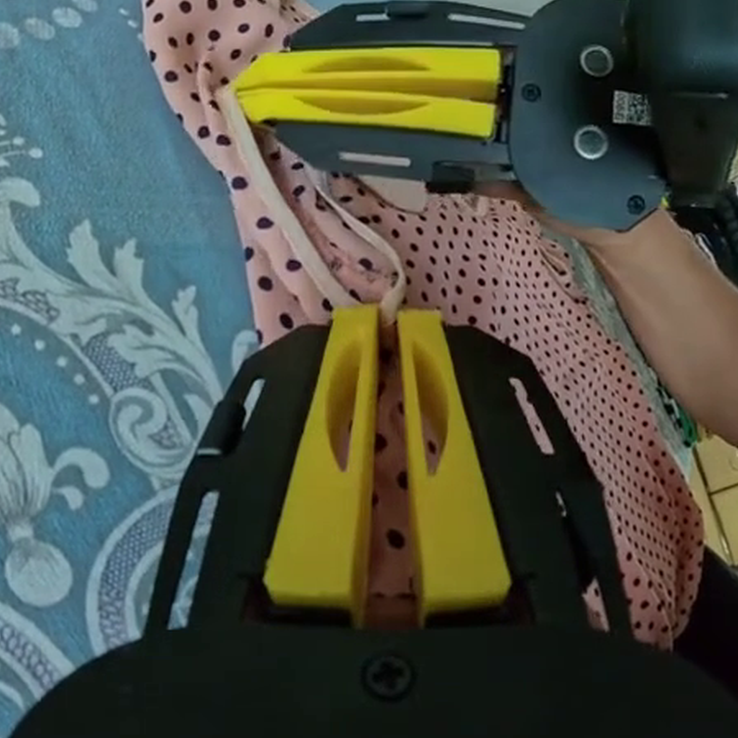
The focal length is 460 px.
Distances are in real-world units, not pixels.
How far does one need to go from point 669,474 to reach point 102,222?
0.752 metres

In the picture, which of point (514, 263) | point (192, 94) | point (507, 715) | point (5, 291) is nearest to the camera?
point (507, 715)

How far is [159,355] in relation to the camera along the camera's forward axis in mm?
209

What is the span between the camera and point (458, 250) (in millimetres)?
440

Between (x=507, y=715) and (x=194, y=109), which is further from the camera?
(x=194, y=109)

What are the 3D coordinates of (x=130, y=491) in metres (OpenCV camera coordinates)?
(-0.100, 0.053, 0.177)

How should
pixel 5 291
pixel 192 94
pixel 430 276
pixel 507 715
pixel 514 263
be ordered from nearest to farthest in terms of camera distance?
pixel 507 715, pixel 5 291, pixel 192 94, pixel 430 276, pixel 514 263

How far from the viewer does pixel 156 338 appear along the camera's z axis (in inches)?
8.30

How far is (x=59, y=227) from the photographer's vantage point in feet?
0.622

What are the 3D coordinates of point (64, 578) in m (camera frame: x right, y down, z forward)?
(-0.115, 0.081, 0.144)

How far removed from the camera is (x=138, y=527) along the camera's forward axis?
173 millimetres

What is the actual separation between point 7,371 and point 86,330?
0.041 m

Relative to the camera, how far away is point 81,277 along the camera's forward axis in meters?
0.192

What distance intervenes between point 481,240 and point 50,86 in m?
0.424

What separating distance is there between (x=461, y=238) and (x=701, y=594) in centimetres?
69.8

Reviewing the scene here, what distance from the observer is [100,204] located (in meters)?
0.210

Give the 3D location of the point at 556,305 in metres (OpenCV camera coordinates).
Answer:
(0.261, -0.085, 0.603)

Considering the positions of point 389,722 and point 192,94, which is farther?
point 192,94

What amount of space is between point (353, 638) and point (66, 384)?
175 mm

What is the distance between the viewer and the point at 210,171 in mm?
269

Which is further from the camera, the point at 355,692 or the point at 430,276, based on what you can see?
the point at 430,276

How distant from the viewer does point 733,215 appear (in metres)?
1.069

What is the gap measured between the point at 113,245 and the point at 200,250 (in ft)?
0.167
